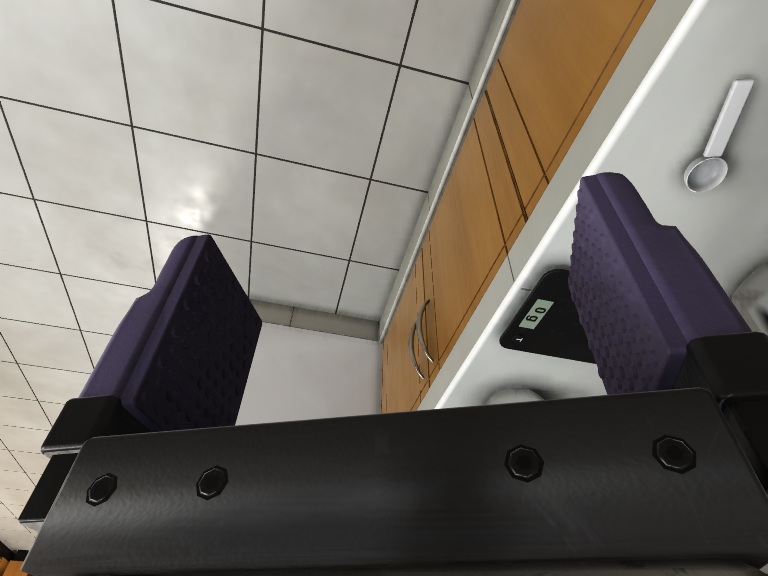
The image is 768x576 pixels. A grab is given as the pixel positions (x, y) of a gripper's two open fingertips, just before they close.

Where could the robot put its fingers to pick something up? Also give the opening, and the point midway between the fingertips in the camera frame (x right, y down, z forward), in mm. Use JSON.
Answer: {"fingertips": [[696, 134], [736, 137]], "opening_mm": 41, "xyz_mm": [338, -155, 472]}

